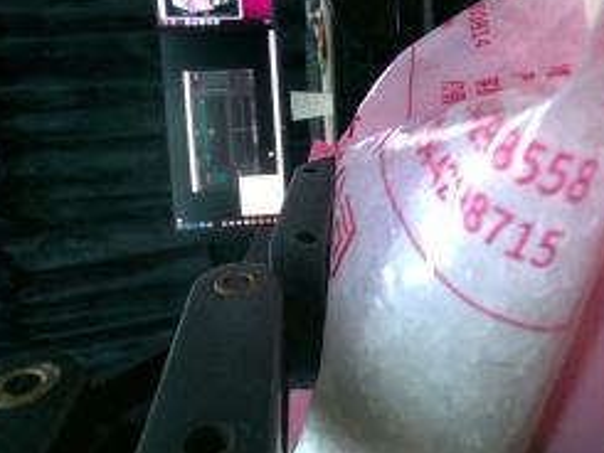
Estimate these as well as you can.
From the camera, how far is the spot at 136,188, in meters?
2.51 m
How much further away from here is the spot at 154,208 than the spot at 546,409, in meters?
2.47 m
What depth would a depth sensor at the camera report for the spot at 568,355, in meters?
0.06 m
How far off is the spot at 6,89 from whoever took this picture, in meters?
2.47 m
The spot at 191,272 or the spot at 272,151: which one is farther away from the camera?
The spot at 191,272
What's the 3D distance the spot at 568,355 to the spot at 136,188, in meters?
2.58 m
I need the actual distance from the spot at 6,89 to the spot at 272,151, not the on-screen one. Report lengths in meters.
1.27 m
